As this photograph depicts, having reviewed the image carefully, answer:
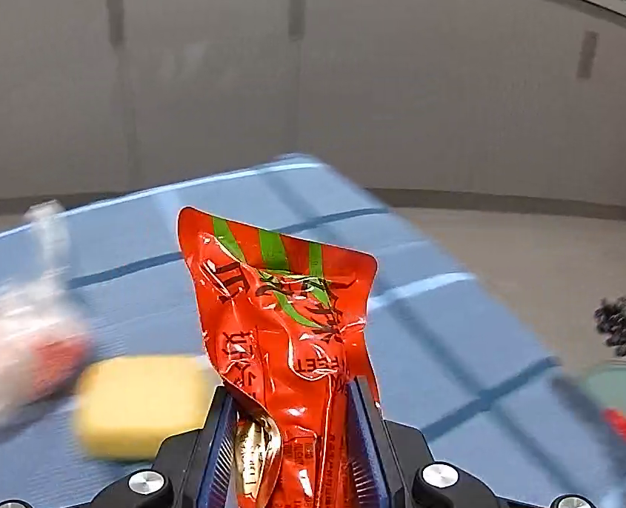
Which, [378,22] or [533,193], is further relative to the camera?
[533,193]

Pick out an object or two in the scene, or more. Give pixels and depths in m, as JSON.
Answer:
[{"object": "red wrapper", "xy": [292, 387], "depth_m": 0.109}, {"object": "grey cabinets", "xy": [218, 90], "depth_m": 1.073}, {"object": "yellow sponge", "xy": [144, 406], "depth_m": 0.206}]

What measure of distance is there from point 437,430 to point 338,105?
1.013 meters

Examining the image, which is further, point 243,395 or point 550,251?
point 550,251

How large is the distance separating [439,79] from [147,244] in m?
0.988

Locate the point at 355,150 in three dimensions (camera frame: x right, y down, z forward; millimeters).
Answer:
(117, -279, 1216)

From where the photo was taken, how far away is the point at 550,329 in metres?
1.007

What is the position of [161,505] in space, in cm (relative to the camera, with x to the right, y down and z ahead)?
(-2.5, 4.3, 6.6)

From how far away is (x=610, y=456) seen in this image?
8.64 inches

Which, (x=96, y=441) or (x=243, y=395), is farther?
(x=96, y=441)

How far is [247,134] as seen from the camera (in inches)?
45.62

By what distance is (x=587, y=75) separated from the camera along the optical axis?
109.6 cm

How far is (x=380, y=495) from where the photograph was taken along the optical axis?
0.071 meters

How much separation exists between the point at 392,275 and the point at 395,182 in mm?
985

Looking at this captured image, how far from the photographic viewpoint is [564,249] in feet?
4.174

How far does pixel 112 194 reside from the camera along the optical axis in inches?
47.82

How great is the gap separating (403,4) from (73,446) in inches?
43.32

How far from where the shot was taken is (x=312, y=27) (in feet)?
3.277
